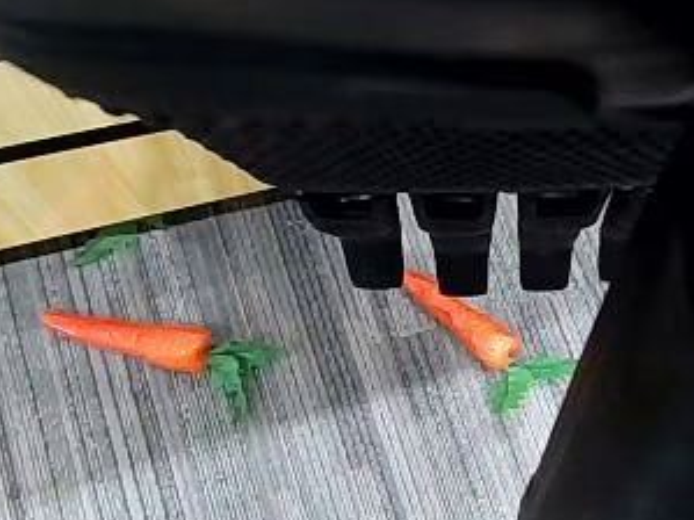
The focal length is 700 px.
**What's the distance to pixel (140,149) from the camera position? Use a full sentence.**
From the lens, pixel (140,149) is about 24.7 inches away.

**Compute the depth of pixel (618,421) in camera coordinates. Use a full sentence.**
The photo places pixel (618,421) at a depth of 2.5 inches.

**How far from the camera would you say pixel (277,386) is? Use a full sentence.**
In this image, the depth of pixel (277,386) is roughly 27.0 inches.

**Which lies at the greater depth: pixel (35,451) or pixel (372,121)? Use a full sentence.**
Between pixel (35,451) and pixel (372,121), the one lying at greater depth is pixel (35,451).

